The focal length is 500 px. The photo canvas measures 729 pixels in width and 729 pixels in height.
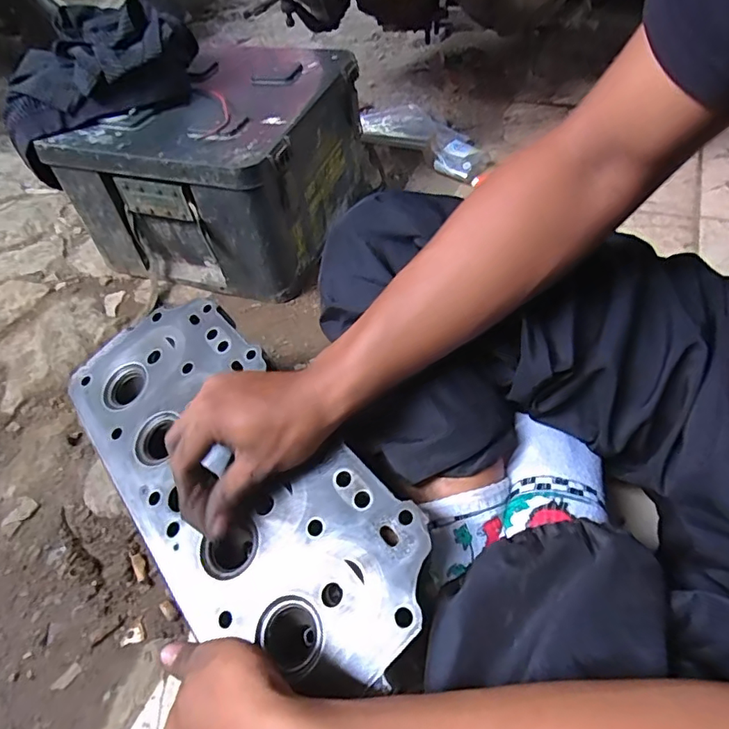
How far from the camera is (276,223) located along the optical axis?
68.8cm

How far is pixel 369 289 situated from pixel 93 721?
16.88 inches

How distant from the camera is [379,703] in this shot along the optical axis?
0.783 feet

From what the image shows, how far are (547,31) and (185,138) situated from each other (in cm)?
128.5

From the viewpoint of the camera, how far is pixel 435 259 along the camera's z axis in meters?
0.352

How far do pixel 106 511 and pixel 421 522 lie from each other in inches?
14.37

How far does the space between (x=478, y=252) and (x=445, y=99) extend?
106.2 centimetres

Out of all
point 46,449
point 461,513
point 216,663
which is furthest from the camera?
point 46,449

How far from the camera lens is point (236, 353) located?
47.1 cm

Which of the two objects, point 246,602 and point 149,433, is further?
point 149,433

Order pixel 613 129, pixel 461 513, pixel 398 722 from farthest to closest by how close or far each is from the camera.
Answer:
pixel 461 513
pixel 613 129
pixel 398 722

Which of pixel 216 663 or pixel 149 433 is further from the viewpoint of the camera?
pixel 149 433

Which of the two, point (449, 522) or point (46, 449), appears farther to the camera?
point (46, 449)

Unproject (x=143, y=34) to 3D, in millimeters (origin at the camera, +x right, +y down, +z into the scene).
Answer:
(-306, -457, 691)

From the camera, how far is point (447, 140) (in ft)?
3.258

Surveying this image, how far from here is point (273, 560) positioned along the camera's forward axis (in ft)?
1.200

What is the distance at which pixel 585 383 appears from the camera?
40.0cm

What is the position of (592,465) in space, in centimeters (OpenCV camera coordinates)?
(19.5, 8.6, 42.6)

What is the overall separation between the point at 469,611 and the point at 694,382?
0.249 metres

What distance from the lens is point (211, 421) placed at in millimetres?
347

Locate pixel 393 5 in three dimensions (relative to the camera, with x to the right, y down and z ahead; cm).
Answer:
(5.4, -67.7, 94.0)

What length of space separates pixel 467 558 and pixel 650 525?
0.212m

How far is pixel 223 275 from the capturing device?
77.0 centimetres
